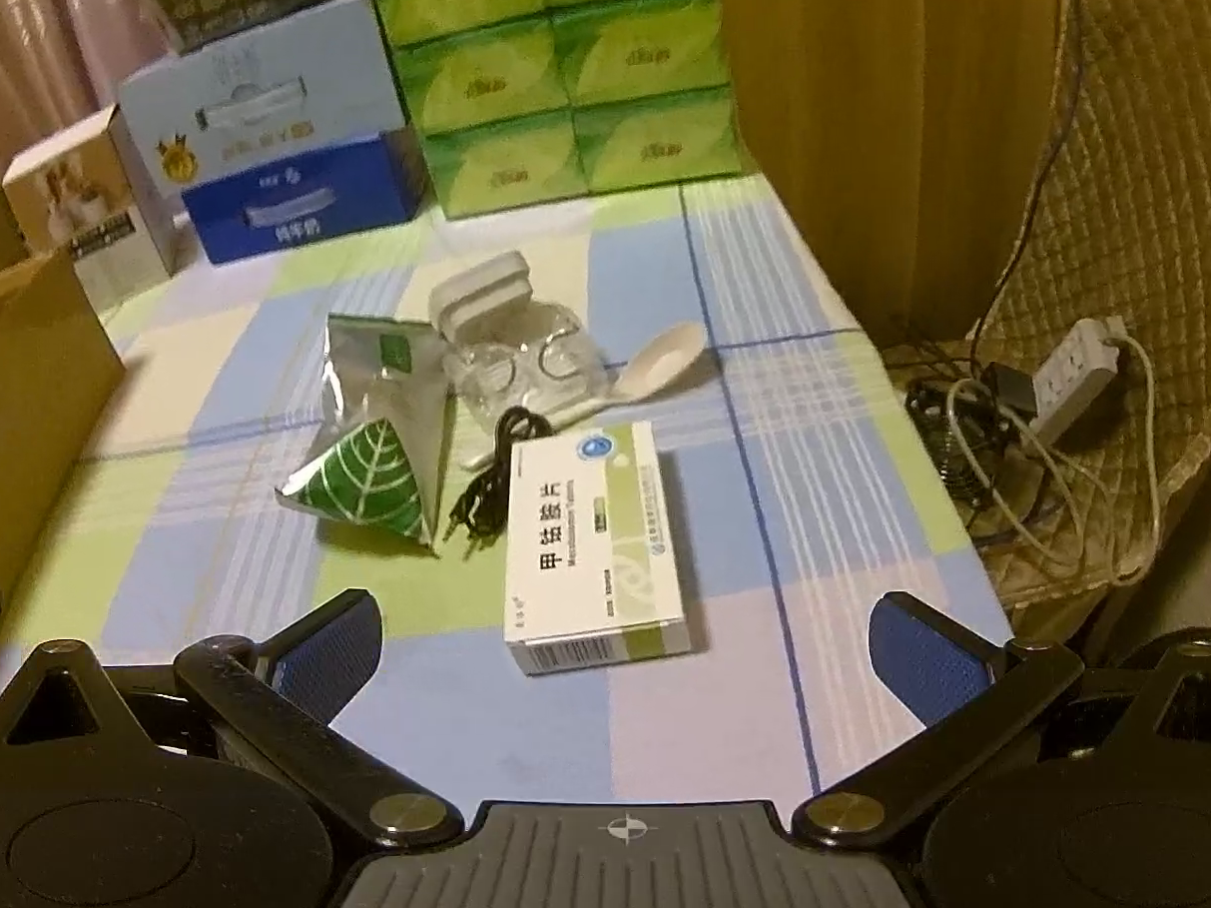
**Question:** how far is the silver foil pouch at (378,427) from the small white case at (484,297) in real life
**Answer:** In the real scene, the small white case at (484,297) and the silver foil pouch at (378,427) are separated by 11.1 cm, point to point.

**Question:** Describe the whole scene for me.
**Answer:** A black gripper with blue pads faces a plaid cloth holding a white and green medicine box, a silver and green pouch, a black cable, a pale spoon and some clear plastic packaging. Green, blue and white boxes stand at the back, and a brown box is at the left edge. On the right, a white power strip and tangled cords rest on a quilted tan cover.

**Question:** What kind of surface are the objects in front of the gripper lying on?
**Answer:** A pastel plaid cloth

**Question:** In this image, which is closer: the white spoon at (663,356) or the white medicine box at (592,550)?
**Answer:** The white spoon at (663,356) and the white medicine box at (592,550) differ in depth, and the closer of them is the white medicine box.

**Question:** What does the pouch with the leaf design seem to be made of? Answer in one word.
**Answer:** Foil

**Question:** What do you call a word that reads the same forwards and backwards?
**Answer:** A palindrome

**Question:** Which is the closer of the two, the silver foil pouch at (378,427) or the small white case at (484,297)?
**Answer:** Weighing the silver foil pouch at (378,427) against the small white case at (484,297) for camera distance, the nearer is the silver foil pouch.

